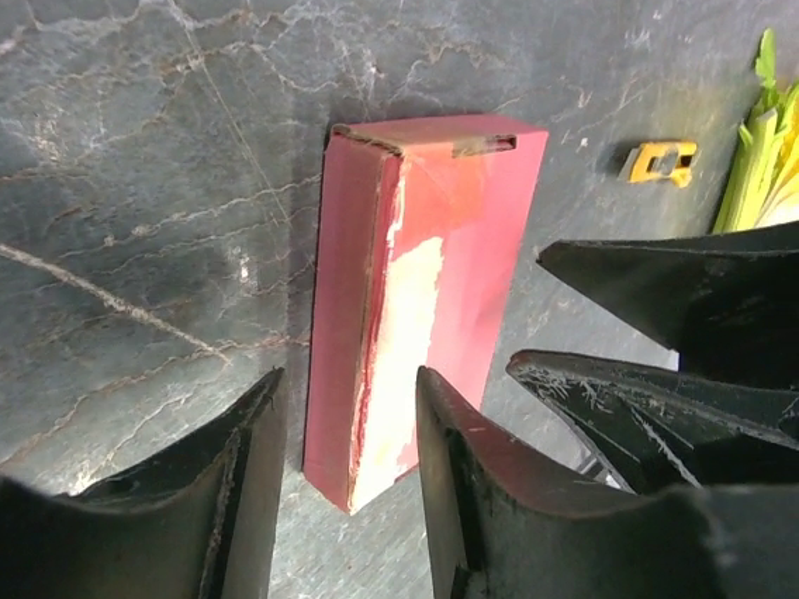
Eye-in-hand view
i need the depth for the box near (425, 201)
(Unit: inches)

approximately 5.8 inches

